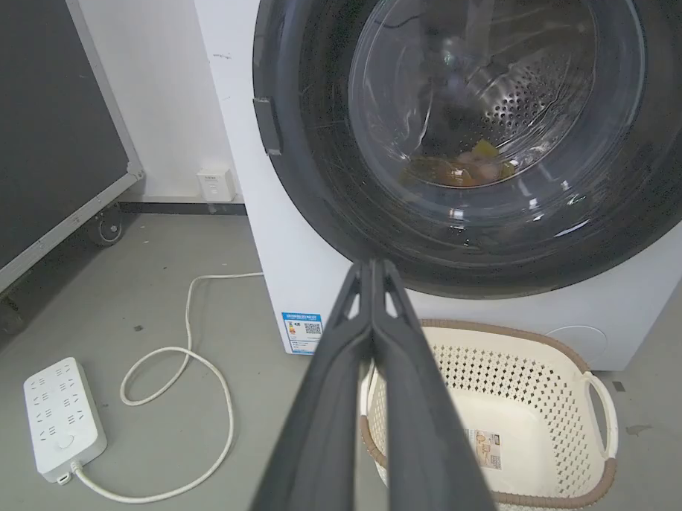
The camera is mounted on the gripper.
**Question:** Depth-wise, which is further back, the spot at (7, 135) or the spot at (505, 402)?
**Answer:** the spot at (7, 135)

**Question:** What distance separates the spot at (153, 312) from the camera? No need to be exact. Don't use digits.
**Answer:** eight hundred ninety-four millimetres

**Question:** Find the real distance, not the image one, between the spot at (71, 193) and the spot at (7, 135). No need to be exact. Don't use digits.
**Answer:** one hundred ninety-four millimetres

